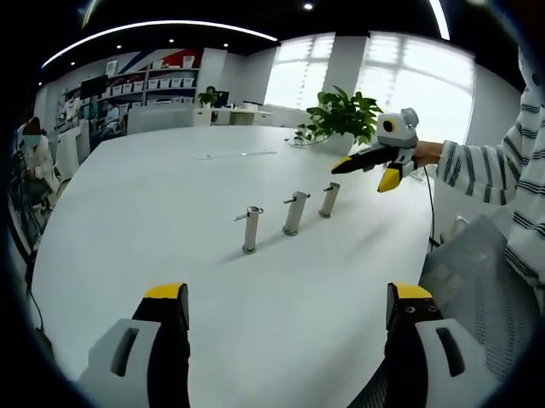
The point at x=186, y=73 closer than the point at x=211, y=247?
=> no
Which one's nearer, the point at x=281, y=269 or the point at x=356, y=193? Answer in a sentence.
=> The point at x=281, y=269 is closer.
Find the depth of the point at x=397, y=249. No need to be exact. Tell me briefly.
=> Somewhere near 291 mm.
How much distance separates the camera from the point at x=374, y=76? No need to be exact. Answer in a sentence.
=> The camera is 1889 mm from the point at x=374, y=76.
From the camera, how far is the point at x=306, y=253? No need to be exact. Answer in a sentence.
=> It's 245 mm away.
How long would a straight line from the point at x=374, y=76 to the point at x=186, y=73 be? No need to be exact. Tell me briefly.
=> Roughly 4372 mm in a straight line.
